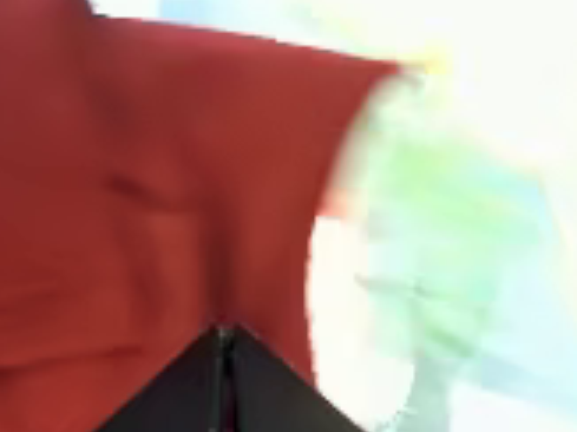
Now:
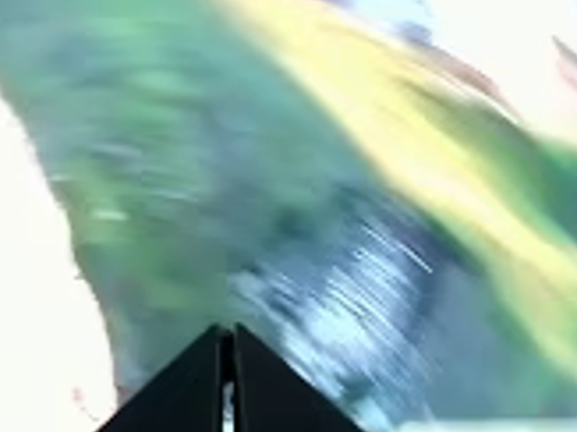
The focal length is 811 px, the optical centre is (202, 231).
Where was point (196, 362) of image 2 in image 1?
on the gripper
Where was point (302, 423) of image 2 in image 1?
on the gripper
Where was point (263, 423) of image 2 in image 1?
on the gripper
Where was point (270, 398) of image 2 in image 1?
on the gripper
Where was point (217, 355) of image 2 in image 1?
on the gripper
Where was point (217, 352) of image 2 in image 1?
on the gripper
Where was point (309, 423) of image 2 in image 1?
on the gripper
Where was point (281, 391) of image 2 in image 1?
on the gripper
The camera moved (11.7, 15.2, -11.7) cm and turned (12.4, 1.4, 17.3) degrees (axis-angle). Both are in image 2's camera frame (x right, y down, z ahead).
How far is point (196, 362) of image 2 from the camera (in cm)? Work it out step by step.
In image 1: it moves with the camera, so can't triangulate
Depth ≈ 16.8 cm
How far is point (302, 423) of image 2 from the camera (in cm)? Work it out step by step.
In image 1: it moves with the camera, so can't triangulate
Depth ≈ 14.1 cm
